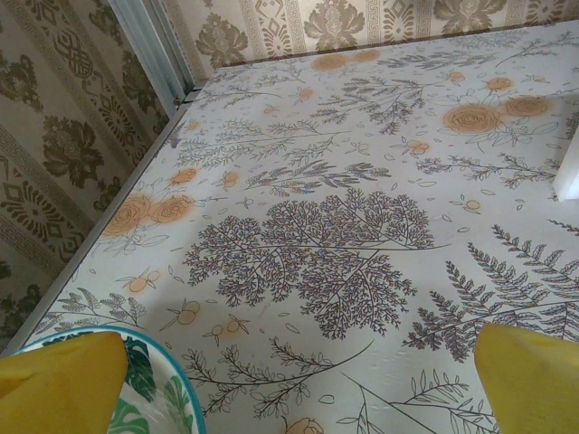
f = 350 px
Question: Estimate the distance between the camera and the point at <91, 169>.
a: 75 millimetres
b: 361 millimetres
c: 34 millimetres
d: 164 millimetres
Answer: b

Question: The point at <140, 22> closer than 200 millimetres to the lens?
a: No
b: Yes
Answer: a

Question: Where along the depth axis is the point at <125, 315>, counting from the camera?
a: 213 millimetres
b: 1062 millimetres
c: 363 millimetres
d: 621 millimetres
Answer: a

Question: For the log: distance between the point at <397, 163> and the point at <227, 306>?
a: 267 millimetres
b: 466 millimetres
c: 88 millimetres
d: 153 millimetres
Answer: d

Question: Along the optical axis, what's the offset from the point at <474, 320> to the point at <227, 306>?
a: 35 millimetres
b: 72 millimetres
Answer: a

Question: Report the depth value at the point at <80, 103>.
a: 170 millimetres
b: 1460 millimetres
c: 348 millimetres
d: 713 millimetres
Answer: c

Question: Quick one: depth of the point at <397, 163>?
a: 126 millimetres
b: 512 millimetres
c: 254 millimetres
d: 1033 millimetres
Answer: c

